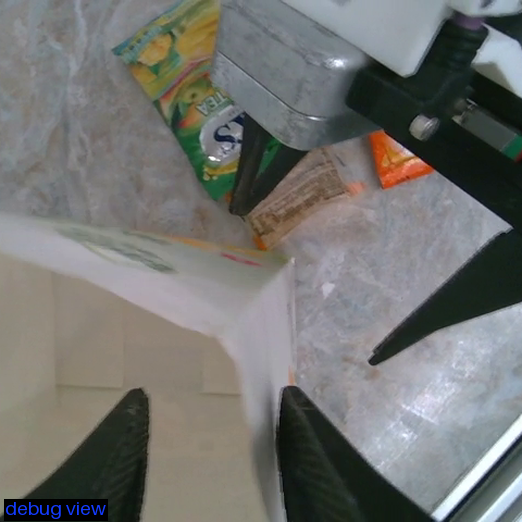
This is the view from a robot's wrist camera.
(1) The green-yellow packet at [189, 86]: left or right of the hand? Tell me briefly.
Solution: Left, that's it.
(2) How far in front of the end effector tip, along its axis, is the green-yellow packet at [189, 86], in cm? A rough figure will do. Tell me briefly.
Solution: Around 29 centimetres forward.
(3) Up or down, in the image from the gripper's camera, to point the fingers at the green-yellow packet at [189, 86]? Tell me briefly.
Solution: Up, as the camera sees it.
